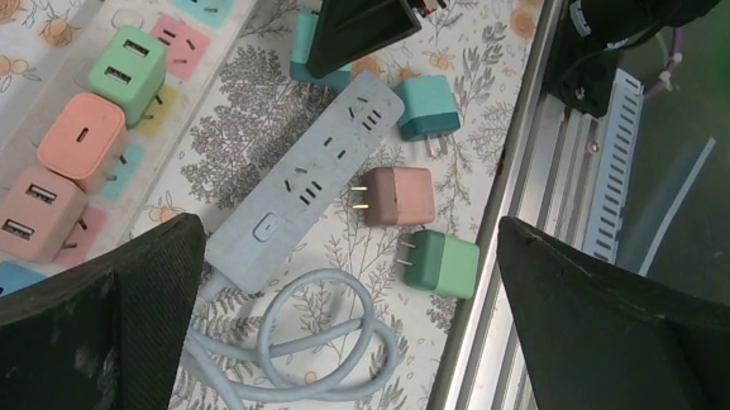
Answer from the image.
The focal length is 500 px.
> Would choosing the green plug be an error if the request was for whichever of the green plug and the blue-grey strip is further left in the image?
No.
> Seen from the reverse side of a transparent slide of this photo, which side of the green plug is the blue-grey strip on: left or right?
Left.
